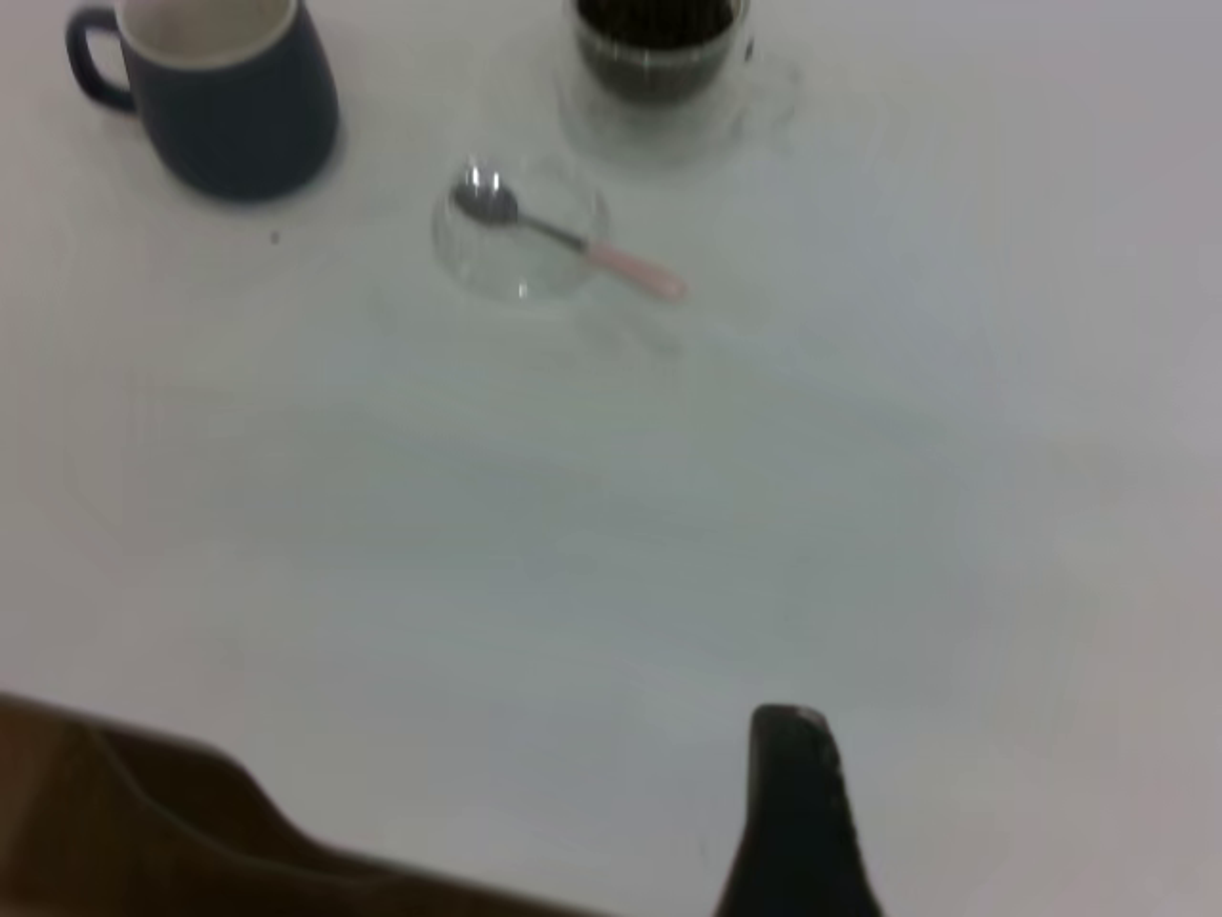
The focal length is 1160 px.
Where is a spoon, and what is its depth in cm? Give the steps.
Pixel: (482, 195)
Endpoints: (458, 181), (663, 299)
Size in pixels = √((663 − 458)² + (299 − 181)²) = 237 px
Real size ≈ 11.9 cm
Depth = focal length × real size ÷ size in pixels = 1160 × 11.9 ÷ 237 = 58.2 cm
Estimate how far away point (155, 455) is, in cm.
50.2
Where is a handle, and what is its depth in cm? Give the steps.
Pixel: (646, 276)
Endpoints: (588, 246), (684, 294)
Size in pixels = √((684 − 588)² + (294 − 246)²) = 107 px
Real size ≈ 5.2 cm
Depth = focal length × real size ÷ size in pixels = 1160 × 5.2 ÷ 107 = 56.4 cm
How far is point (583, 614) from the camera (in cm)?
47.6
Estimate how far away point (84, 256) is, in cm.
54.5
